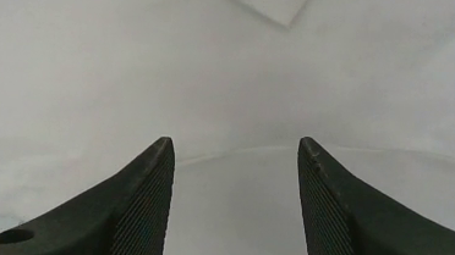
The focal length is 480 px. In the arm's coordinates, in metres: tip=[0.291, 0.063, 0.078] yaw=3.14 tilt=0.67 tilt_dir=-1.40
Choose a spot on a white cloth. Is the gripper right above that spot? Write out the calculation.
White cloth: at (11, 78)
Spot straight below the gripper: (256, 99)
Offset right in the image ≈ -0.117 m
Offset up in the image ≈ 0.007 m
Image right, in the arm's axes = (cos(yaw), sin(yaw)) = (cos(3.14), sin(3.14)) = (-1.000, 0.002)
Image up, in the arm's axes = (-sin(yaw), cos(yaw)) = (-0.002, -1.000)
Move = offset right · image right + offset up · image up = -0.117 · (-1.000, 0.002) + 0.007 · (-0.002, -1.000) = (0.117, -0.007) m
Goal = tip + move = (0.291, 0.063) + (0.117, -0.007) = (0.408, 0.056) m
Length of the move = √(0.117² + (-0.007)²) = 0.117 m
Lined up (within 0.02 m)? 0.117 ≥ 0.02, so no
